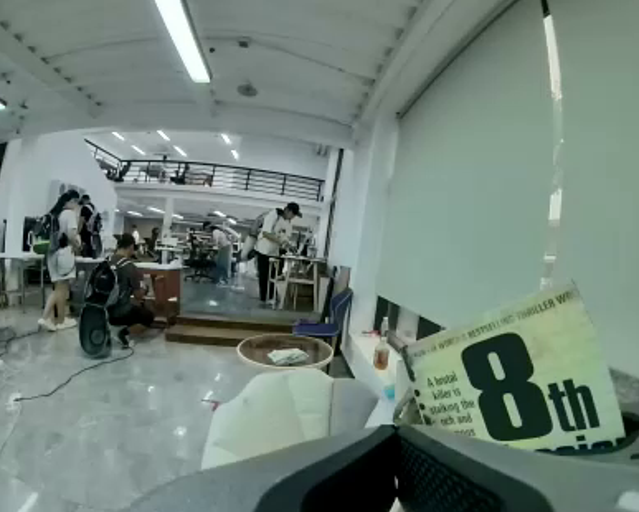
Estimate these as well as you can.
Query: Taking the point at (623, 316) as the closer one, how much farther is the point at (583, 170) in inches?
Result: 6.7
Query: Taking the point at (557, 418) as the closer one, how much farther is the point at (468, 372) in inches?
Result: 2.4
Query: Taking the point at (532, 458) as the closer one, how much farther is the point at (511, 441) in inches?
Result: 3.0
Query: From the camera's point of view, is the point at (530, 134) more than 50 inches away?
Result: No.
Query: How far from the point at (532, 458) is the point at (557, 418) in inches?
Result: 4.7
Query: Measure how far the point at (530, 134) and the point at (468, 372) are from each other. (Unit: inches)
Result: 39.6
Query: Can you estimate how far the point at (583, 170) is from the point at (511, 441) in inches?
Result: 31.9
